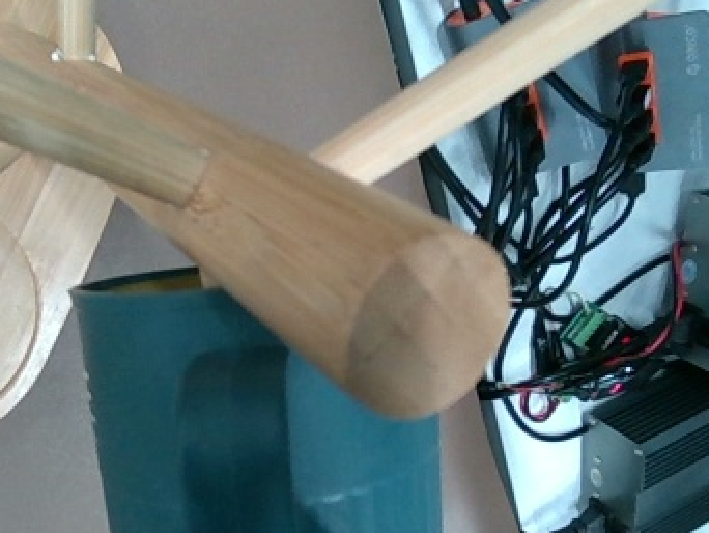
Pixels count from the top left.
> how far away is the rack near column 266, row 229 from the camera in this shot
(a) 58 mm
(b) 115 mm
(b)
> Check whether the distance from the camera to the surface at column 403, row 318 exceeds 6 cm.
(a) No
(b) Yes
(b)
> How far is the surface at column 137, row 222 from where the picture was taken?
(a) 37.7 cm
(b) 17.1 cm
(a)
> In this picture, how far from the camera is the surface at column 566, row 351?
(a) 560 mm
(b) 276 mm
(a)
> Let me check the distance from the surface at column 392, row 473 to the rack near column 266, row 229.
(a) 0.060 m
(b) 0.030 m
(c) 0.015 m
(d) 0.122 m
(a)
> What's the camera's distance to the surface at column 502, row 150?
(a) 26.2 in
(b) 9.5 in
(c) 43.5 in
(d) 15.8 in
(d)
